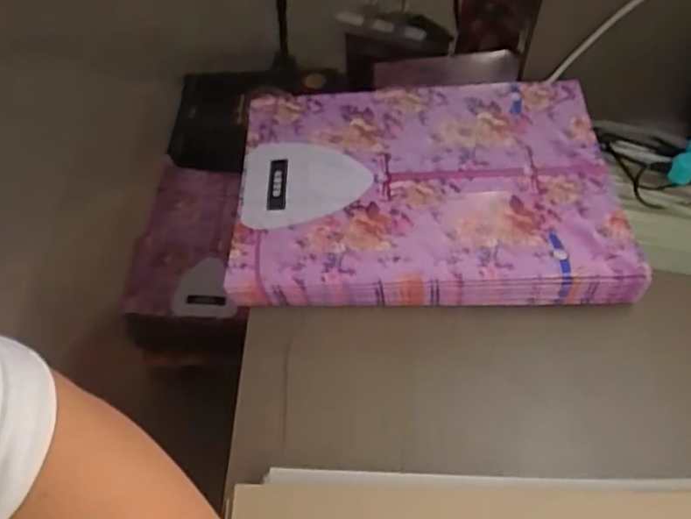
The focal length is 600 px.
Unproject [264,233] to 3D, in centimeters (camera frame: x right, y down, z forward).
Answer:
(-8.4, -2.7, 62.0)

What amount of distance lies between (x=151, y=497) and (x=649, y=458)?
44.0 centimetres

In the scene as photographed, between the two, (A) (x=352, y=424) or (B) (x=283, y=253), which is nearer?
(A) (x=352, y=424)

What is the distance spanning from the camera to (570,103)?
70.3cm

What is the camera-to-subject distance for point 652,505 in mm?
425

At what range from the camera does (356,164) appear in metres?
0.671

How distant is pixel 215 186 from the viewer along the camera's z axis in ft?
4.627

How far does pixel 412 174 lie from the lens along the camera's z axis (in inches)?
25.76

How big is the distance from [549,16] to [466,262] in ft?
1.051

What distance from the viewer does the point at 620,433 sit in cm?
53.2

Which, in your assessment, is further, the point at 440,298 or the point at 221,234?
the point at 221,234

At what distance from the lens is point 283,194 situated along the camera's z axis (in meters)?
0.661

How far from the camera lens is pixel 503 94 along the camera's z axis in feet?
2.376

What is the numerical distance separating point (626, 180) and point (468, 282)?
267 millimetres

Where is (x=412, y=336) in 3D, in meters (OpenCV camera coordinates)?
(0.063, 0.072, 0.567)

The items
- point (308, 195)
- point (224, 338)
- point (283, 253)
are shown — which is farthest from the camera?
point (224, 338)

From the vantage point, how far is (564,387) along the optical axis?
1.811 feet

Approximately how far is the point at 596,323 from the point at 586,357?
0.129 ft

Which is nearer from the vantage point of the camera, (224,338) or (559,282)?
(559,282)

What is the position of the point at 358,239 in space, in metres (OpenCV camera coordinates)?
(0.013, -0.020, 0.597)

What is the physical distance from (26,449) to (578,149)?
1.985ft

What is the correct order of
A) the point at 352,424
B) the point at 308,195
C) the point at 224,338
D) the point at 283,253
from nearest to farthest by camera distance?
the point at 352,424 < the point at 283,253 < the point at 308,195 < the point at 224,338

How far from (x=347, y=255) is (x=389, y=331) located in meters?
0.083
